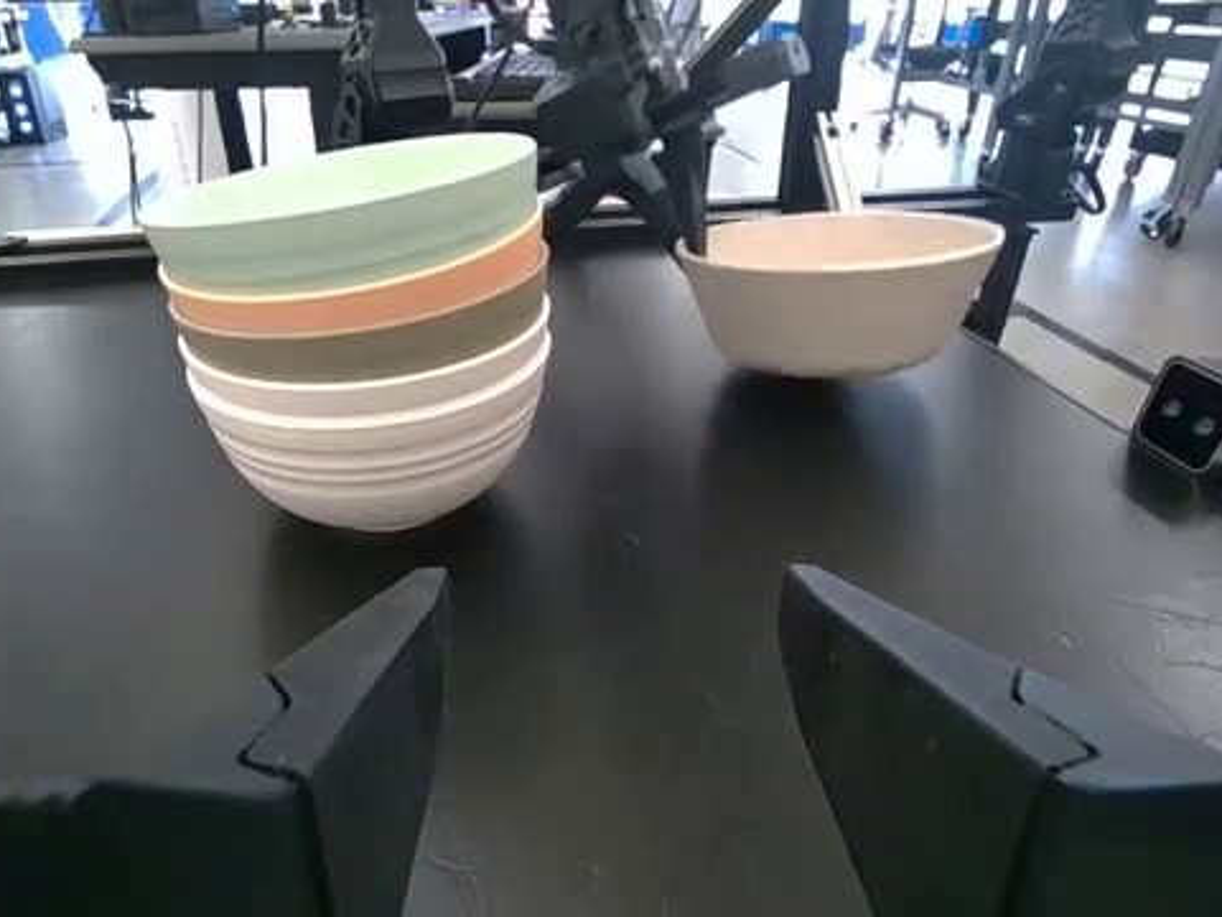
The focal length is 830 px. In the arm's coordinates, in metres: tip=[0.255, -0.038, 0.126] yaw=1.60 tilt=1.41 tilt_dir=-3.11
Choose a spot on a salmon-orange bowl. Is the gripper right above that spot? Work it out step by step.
Salmon-orange bowl: pixel (370, 306)
Going straight down, the gripper lands: below the image
Error right in the image ≈ -0.070 m
Error up in the image ≈ 0.186 m
Image right, in the arm's axes = (cos(yaw), sin(yaw)) = (cos(1.60), sin(1.60)) = (-0.029, 1.000)
Image up, in the arm's axes = (-sin(yaw), cos(yaw)) = (-1.000, -0.029)
Move = error right · image right + error up · image up = -0.070 · (-0.029, 1.000) + 0.186 · (-1.000, -0.029) = (-0.184, -0.075) m
Target = tip + move = (0.255, -0.038) + (-0.184, -0.075) = (0.071, -0.113) m
Distance to move = √((-0.184)² + (-0.075)²) = 0.199 m
Lined up (within 0.02 m)? 0.199 ≥ 0.02, so no
